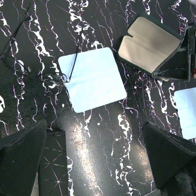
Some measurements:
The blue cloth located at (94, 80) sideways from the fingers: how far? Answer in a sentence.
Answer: In the left-right direction, the blue cloth located at (94, 80) is displaced from the claw by 6 millimeters left.
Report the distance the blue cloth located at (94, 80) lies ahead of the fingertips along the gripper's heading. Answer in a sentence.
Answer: Only counting the approach direction, the blue cloth located at (94, 80) is forward of the fingertip plane by 214 millimeters.
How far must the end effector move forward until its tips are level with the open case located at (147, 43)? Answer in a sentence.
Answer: The along-axis distance from the fingertips to the open case located at (147, 43) works out to 328 millimeters.
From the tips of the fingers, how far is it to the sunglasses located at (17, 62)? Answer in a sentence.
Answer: The Euclidean distance from the gripper fingertips to the sunglasses located at (17, 62) is 278 millimeters.
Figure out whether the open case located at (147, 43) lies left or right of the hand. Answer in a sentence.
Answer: For alignment with the open case located at (147, 43), the direction of travel is right.
